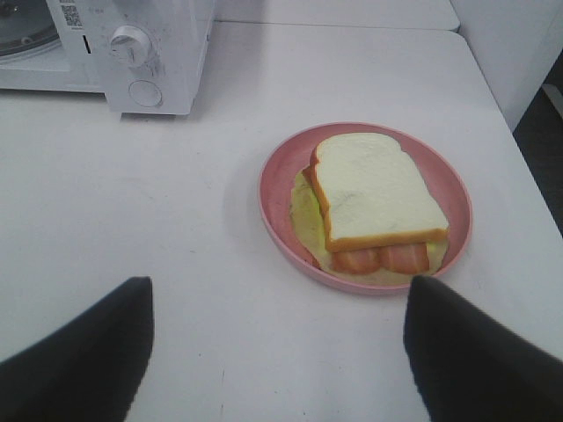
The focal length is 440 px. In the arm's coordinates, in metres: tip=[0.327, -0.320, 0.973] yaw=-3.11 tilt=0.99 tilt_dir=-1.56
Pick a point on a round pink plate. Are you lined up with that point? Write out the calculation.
Round pink plate: pixel (281, 220)
Spot straight below the gripper: below the image
Error right in the image ≈ 0.014 m
Error up in the image ≈ 0.184 m
Image right, in the arm's axes = (cos(yaw), sin(yaw)) = (cos(-3.11), sin(-3.11)) = (-1.000, -0.032)
Image up, in the arm's axes = (-sin(yaw), cos(yaw)) = (0.032, -1.000)
Move = error right × image right + error up × image up = 0.014 × (-1.000, -0.032) + 0.184 × (0.032, -1.000) = (-0.008, -0.184) m
Target = tip + move = (0.327, -0.320) + (-0.008, -0.184) = (0.319, -0.504) m
Distance to move = √((-0.008)² + (-0.184)²) = 0.184 m
Lined up (within 0.02 m)? 0.184 ≥ 0.02, so no
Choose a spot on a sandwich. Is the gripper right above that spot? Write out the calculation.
Sandwich: pixel (369, 192)
Spot straight below the gripper: below the image
Error right in the image ≈ 0.093 m
Error up in the image ≈ 0.188 m
Image right, in the arm's axes = (cos(yaw), sin(yaw)) = (cos(-3.11), sin(-3.11)) = (-1.000, -0.032)
Image up, in the arm's axes = (-sin(yaw), cos(yaw)) = (0.032, -1.000)
Move = error right × image right + error up × image up = 0.093 × (-1.000, -0.032) + 0.188 × (0.032, -1.000) = (-0.087, -0.191) m
Target = tip + move = (0.327, -0.320) + (-0.087, -0.191) = (0.240, -0.511) m
Distance to move = √((-0.087)² + (-0.191)²) = 0.210 m
Lined up (within 0.02 m)? 0.210 ≥ 0.02, so no
